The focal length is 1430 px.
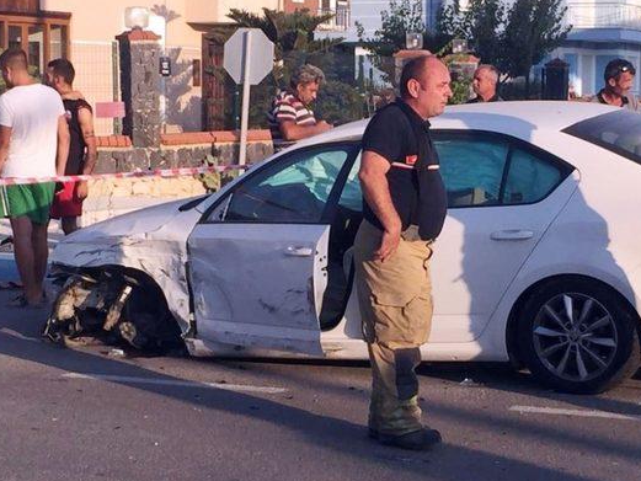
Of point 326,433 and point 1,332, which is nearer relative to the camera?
point 326,433

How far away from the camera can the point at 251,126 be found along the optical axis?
89.1ft

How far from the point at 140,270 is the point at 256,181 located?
0.89m

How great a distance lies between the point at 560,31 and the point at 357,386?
113 feet

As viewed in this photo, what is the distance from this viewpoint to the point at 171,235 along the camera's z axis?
8.13 metres

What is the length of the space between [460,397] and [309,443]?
1.15 metres

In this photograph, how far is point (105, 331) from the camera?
8.86 metres

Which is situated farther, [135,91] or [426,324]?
[135,91]

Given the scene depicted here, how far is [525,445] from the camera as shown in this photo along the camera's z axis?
6.59 metres

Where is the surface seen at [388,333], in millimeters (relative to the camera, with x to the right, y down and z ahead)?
(303, 418, 6393)

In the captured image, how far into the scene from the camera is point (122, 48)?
21.3 metres

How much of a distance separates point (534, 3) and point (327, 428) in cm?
3195

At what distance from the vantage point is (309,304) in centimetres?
763

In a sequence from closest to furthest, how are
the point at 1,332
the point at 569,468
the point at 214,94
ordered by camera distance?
the point at 569,468 < the point at 1,332 < the point at 214,94

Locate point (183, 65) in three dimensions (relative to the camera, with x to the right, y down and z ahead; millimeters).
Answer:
(-3094, -3959, 32404)

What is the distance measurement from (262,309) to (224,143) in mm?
15424

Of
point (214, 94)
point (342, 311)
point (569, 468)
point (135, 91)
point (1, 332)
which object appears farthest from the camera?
point (214, 94)

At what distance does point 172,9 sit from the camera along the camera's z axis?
32.6 m

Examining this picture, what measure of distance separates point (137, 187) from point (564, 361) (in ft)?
44.0

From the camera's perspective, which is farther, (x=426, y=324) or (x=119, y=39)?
(x=119, y=39)

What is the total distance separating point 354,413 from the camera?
7.26 meters

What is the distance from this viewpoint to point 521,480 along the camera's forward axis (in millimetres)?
6072

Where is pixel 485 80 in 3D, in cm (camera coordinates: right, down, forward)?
(128, -125, 1110)
